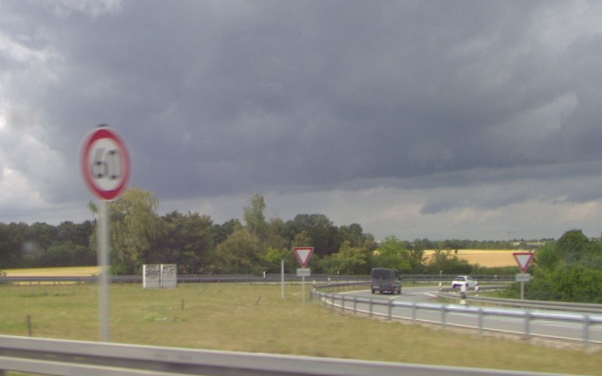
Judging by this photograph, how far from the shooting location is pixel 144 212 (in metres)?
70.2

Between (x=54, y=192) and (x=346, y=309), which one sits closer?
(x=54, y=192)

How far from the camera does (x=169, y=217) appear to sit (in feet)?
251

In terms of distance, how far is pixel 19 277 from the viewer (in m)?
53.1

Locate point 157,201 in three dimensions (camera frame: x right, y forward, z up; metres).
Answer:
(-15.58, 73.07, -1.36)

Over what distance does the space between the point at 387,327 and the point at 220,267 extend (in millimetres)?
55917

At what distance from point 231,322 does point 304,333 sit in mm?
4385

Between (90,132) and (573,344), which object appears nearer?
(90,132)

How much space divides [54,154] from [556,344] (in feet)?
49.0

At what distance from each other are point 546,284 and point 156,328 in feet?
204

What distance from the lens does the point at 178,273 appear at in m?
72.2

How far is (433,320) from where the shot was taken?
2713cm

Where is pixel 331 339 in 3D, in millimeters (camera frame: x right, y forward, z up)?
(777, 18083, -3830)

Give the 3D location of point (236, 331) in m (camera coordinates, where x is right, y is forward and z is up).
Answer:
(-1.86, 19.43, -3.97)

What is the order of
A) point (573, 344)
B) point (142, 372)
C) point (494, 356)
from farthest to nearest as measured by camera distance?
1. point (573, 344)
2. point (494, 356)
3. point (142, 372)

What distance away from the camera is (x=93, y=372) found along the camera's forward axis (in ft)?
17.4

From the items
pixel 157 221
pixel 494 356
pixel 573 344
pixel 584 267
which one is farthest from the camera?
pixel 584 267

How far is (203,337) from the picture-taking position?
56.5ft

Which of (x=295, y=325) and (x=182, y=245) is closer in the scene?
(x=295, y=325)

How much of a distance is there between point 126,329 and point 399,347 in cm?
721

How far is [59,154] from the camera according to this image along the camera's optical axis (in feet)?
21.6

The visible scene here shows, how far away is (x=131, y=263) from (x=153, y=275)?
1380 cm

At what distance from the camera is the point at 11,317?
21272 millimetres
